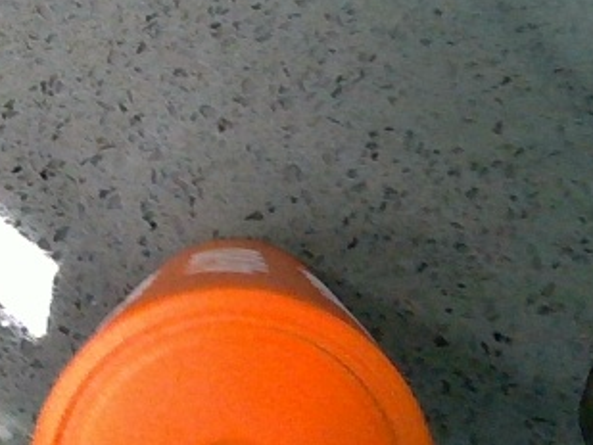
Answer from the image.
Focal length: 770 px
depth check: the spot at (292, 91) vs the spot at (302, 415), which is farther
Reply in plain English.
Looks like the spot at (292, 91).
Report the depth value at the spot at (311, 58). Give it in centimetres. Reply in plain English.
15.9 centimeters.
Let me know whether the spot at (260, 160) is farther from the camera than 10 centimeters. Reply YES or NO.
YES
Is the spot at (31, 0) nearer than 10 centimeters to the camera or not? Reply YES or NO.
NO
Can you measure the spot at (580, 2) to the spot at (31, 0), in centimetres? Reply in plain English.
About 11.3 centimeters apart.
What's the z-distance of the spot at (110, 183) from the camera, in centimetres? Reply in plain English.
That's 15.6 centimeters.
